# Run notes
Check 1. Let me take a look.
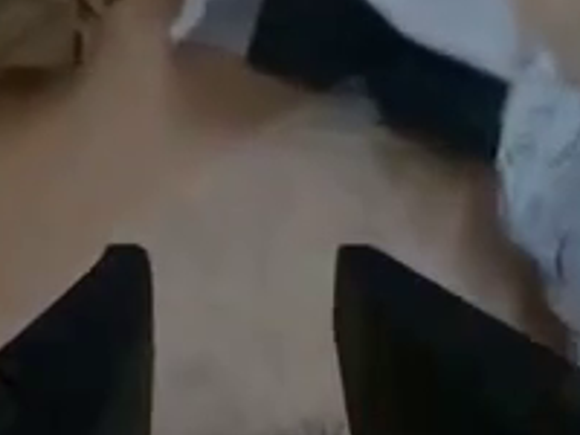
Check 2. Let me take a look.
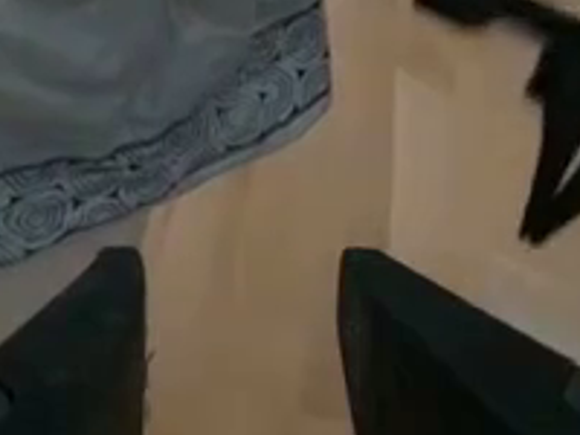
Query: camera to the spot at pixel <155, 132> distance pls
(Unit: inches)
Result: Around 11.7 inches
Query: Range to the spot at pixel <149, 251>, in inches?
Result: Around 21.0 inches
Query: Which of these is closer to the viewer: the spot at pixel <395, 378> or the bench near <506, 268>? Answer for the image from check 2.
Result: The spot at pixel <395, 378>
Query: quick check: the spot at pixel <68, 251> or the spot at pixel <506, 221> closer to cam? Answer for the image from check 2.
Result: The spot at pixel <68, 251>
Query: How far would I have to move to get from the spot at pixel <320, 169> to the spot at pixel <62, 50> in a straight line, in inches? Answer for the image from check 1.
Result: Around 2.0 inches
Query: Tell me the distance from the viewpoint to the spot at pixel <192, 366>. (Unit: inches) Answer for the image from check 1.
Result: Around 6.1 inches
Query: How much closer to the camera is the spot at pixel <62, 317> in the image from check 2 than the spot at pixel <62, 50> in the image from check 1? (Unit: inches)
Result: 2.7 inches
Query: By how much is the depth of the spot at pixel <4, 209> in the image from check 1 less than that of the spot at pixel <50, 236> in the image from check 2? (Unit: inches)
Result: 5.5 inches
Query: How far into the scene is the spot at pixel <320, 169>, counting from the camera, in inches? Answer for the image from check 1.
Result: Around 6.7 inches
